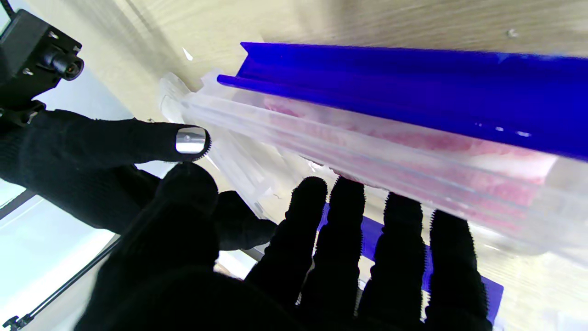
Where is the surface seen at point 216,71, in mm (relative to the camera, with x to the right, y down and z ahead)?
(-69, -77, 205)

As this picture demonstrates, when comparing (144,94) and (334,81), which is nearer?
(334,81)

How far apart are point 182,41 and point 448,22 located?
0.648ft

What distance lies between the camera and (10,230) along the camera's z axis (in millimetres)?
823

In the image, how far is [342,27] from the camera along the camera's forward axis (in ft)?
0.370

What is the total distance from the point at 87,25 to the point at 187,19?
256 mm

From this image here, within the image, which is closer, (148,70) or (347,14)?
(347,14)

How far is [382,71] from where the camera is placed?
8.8 cm

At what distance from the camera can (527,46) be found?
7.9cm

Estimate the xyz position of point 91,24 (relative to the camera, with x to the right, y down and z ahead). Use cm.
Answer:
(-26.5, -17.8, 31.2)

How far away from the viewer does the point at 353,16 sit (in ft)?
0.349

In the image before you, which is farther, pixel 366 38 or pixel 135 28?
pixel 135 28

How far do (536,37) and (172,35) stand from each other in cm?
23.5

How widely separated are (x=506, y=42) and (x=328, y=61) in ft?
0.196

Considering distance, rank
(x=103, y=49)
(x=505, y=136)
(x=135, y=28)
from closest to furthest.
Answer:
(x=505, y=136)
(x=135, y=28)
(x=103, y=49)

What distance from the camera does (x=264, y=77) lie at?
11.9cm

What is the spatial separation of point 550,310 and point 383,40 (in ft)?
0.727

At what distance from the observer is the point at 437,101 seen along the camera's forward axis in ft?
0.247

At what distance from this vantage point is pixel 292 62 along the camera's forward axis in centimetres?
11.3

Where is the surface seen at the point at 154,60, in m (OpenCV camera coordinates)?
(-0.157, -0.113, 0.267)

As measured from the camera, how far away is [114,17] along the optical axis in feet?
0.835

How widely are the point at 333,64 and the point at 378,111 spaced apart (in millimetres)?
30

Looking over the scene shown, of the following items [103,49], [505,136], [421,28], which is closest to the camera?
[505,136]
